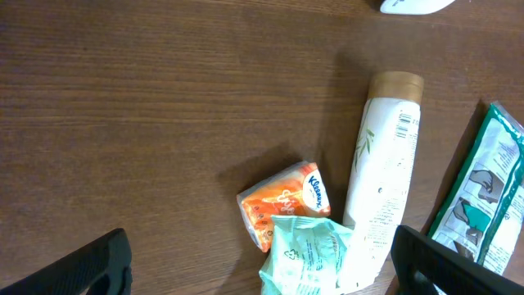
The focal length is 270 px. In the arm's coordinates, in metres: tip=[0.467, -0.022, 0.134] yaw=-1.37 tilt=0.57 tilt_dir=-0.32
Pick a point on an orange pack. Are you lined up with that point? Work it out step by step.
Orange pack: pixel (290, 193)
Going straight down, the gripper lands at: (212, 191)
Gap right in the picture: about 0.061 m
Gap up in the picture: about 0.000 m
Picture right, in the arm's axes = (cos(yaw), sin(yaw)) = (cos(-1.37), sin(-1.37)) = (0.199, -0.980)
Picture up, in the arm's axes = (-sin(yaw), cos(yaw)) = (0.980, 0.199)
Move = gap right * picture right + gap up * picture up = 0.061 * (0.199, -0.980) + 0.000 * (0.980, 0.199) = (0.012, -0.060) m
New position = tip + move = (0.467, -0.022) + (0.012, -0.060) = (0.479, -0.082) m
Distance to move = sqrt(0.012^2 + (-0.060)^2) = 0.061 m
Lined up (within 0.02 m)? 0.061 >= 0.02, so no
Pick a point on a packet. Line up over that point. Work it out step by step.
Packet: pixel (299, 271)
Going straight down, the gripper lands at: (212, 191)
Gap right in the picture: about 0.065 m
Gap up in the picture: about -0.061 m
Picture right, in the arm's axes = (cos(yaw), sin(yaw)) = (cos(-1.37), sin(-1.37)) = (0.199, -0.980)
Picture up, in the arm's axes = (-sin(yaw), cos(yaw)) = (0.980, 0.199)
Move = gap right * picture right + gap up * picture up = 0.065 * (0.199, -0.980) + (-0.061) * (0.980, 0.199) = (-0.047, -0.076) m
New position = tip + move = (0.467, -0.022) + (-0.047, -0.076) = (0.420, -0.098) m
Distance to move = sqrt((-0.047)^2 + (-0.076)^2) = 0.089 m
Already lined up (within 0.02 m)? 0.089 >= 0.02, so no
